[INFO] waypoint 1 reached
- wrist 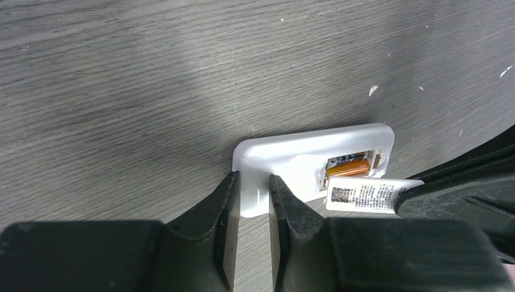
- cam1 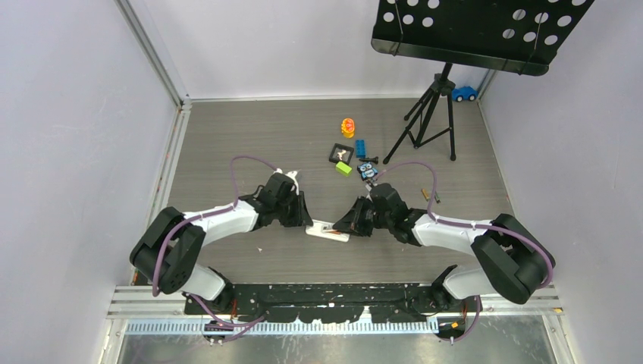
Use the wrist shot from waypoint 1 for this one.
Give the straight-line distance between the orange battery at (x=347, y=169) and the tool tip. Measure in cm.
7.1cm

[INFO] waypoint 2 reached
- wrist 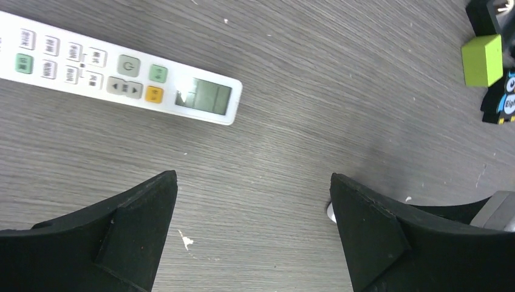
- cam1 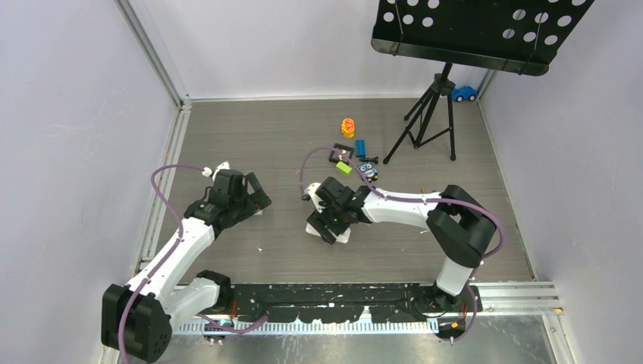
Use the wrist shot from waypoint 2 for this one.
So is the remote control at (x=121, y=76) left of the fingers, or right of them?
left

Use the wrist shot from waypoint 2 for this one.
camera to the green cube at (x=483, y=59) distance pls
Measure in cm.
28.6cm

